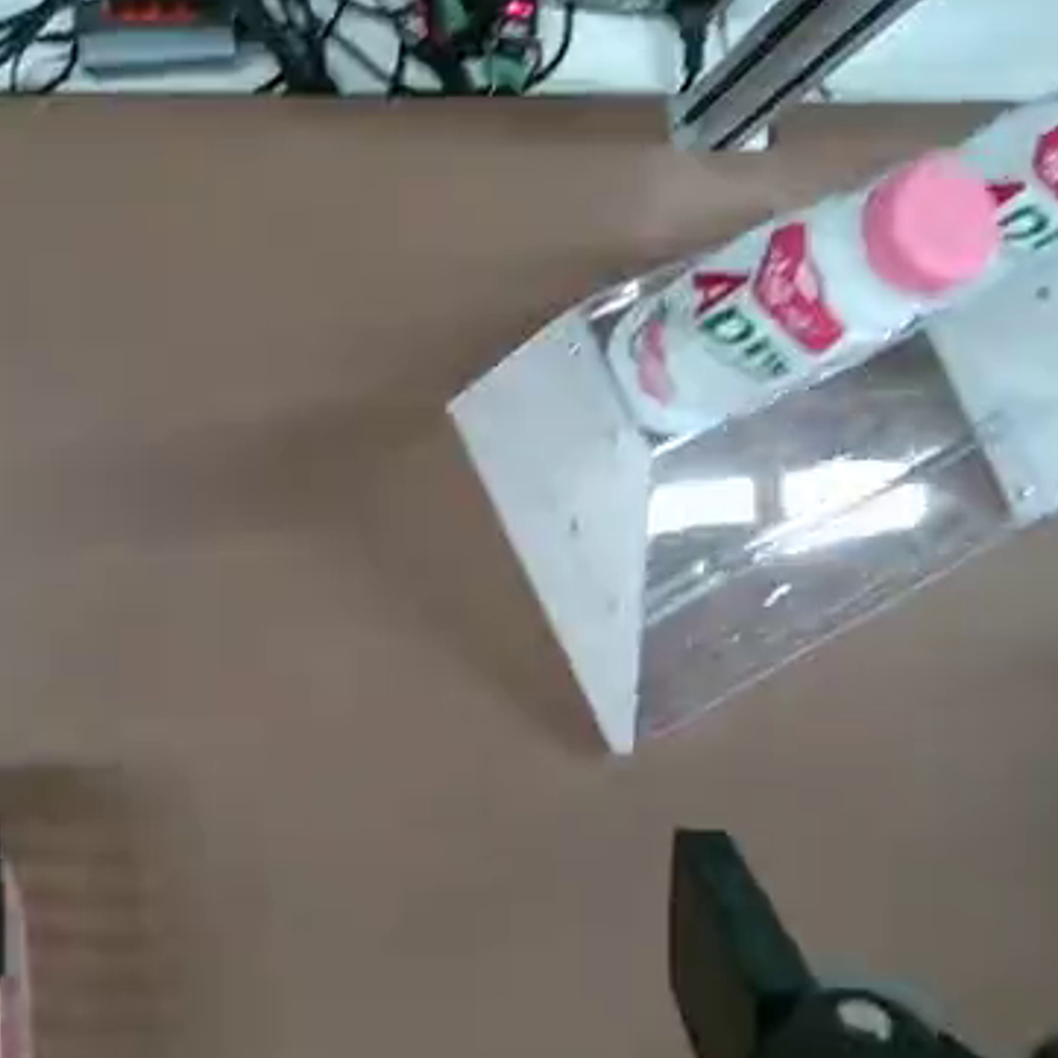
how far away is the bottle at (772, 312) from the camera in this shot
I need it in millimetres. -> 404
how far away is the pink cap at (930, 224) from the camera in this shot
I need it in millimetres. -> 348
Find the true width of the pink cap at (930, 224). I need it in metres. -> 0.043
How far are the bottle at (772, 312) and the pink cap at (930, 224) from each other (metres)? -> 0.067
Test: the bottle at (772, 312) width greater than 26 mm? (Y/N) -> Y
